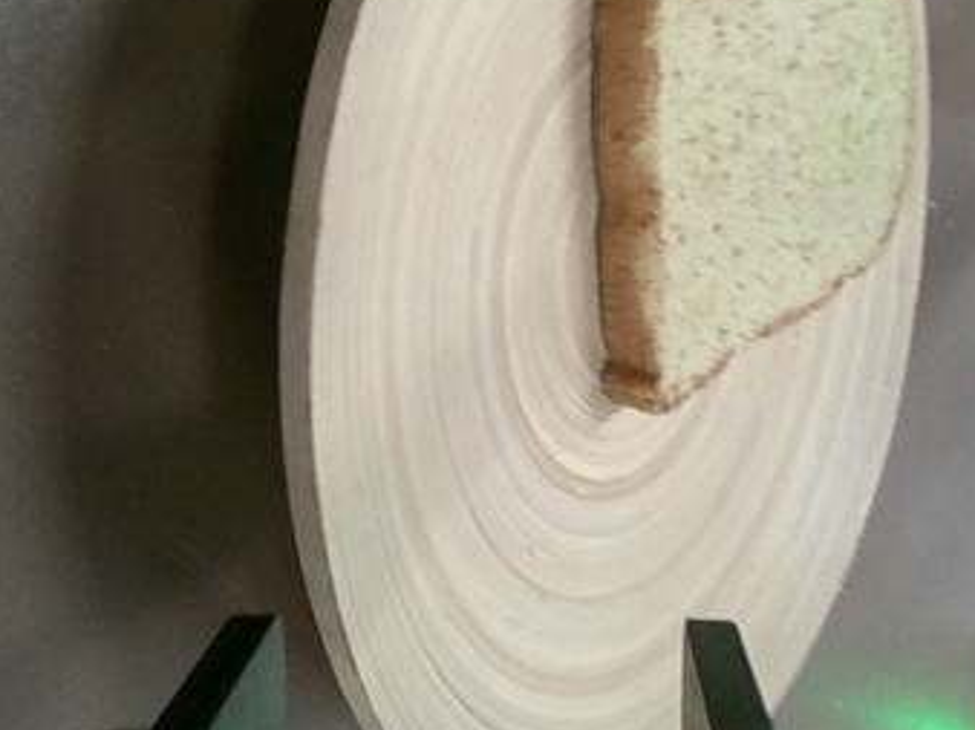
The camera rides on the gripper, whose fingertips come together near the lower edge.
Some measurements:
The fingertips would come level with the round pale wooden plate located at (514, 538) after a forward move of 10.9 cm.
